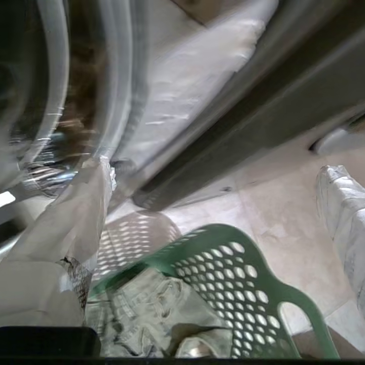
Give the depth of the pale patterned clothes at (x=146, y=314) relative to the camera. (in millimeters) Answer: 604
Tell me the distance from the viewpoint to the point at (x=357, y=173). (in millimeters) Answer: 1085
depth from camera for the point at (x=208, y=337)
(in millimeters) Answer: 579
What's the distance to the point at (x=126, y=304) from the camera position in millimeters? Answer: 590
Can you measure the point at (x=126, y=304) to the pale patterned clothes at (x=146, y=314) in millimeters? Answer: 44
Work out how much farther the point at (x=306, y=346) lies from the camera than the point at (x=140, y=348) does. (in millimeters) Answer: 206
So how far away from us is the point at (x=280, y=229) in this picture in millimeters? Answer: 896
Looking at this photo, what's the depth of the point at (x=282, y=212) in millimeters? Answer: 917
